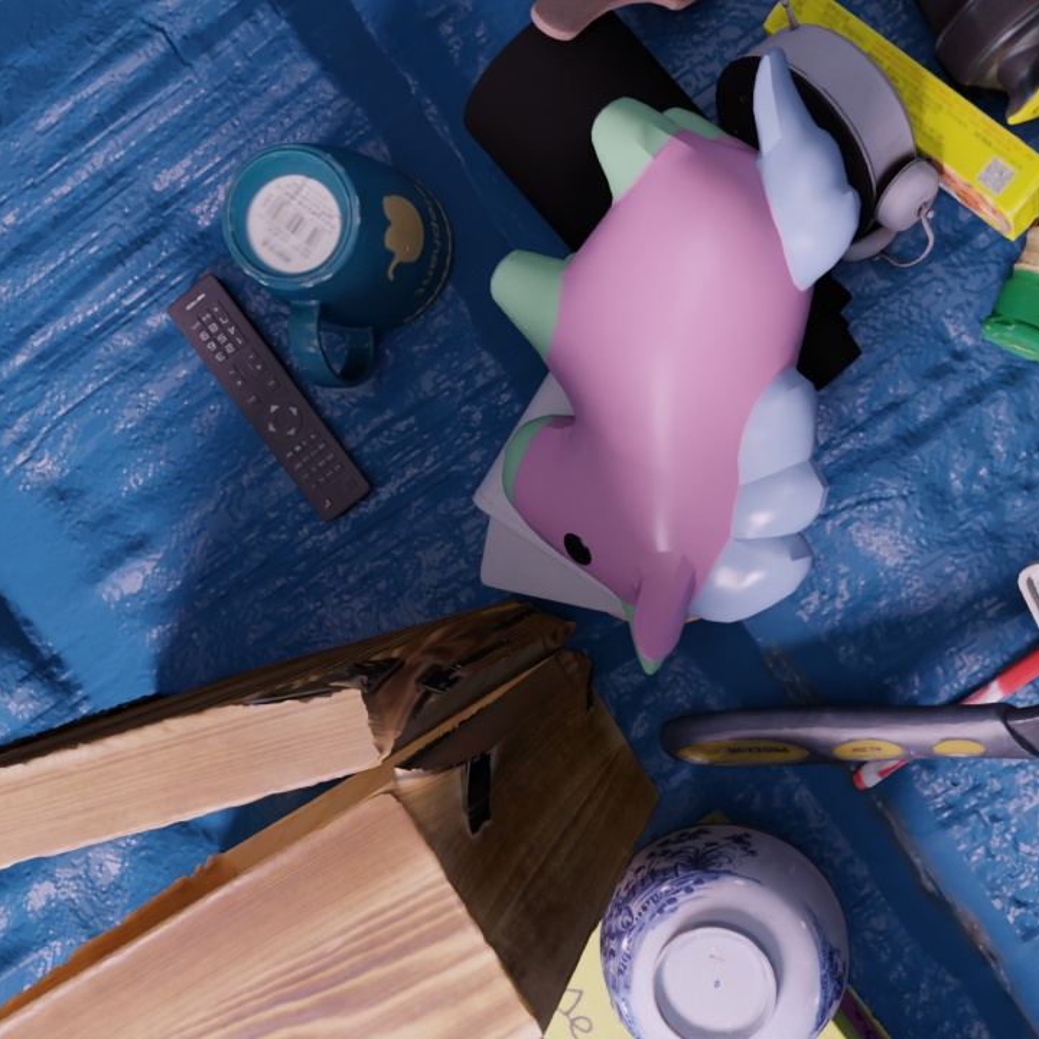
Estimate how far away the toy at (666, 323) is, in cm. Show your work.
Edges: (773, 51), (702, 619)
True span parallel to the image plane ≈ 22.4 cm
Span in the image = √((773 − 702)² + (619 − 51)²) = 572 px
Focal length ≈ 1320 px
Distance = focal length × true span / span in the image = 1320 × 22.4 / 572 = 51.7 cm
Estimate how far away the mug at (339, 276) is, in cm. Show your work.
Edges: (338, 147), (338, 387)
True span parallel to the image plane ≈ 11.2 cm
Span in the image = 387 − 147 = 240 px
Distance = focal length × true span / span in the image = 1320 × 11.2 / 240 = 61.6 cm
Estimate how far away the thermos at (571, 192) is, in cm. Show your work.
Edges: (517, 32), (823, 388)
True span parallel to the image plane ≈ 21.4 cm
Span in the image = √((823 − 517)² + (388 − 32)²) = 469 px
Distance = focal length × true span / span in the image = 1320 × 21.4 / 469 = 60.2 cm
